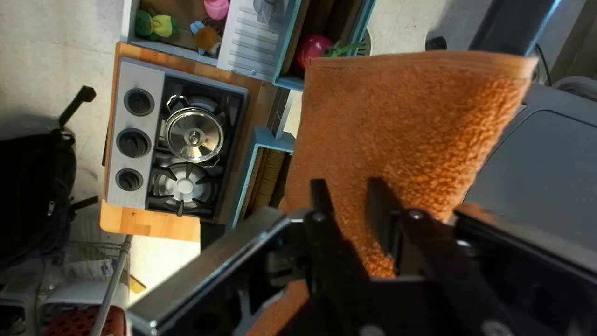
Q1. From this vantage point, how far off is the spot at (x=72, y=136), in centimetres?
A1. 113cm

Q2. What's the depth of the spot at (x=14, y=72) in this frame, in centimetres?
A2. 105cm

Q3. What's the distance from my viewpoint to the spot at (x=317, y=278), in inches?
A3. 4in

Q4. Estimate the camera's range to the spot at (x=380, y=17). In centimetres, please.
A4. 104cm

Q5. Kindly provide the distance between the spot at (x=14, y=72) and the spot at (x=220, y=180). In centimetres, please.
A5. 88cm

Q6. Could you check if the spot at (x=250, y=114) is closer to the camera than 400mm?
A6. no

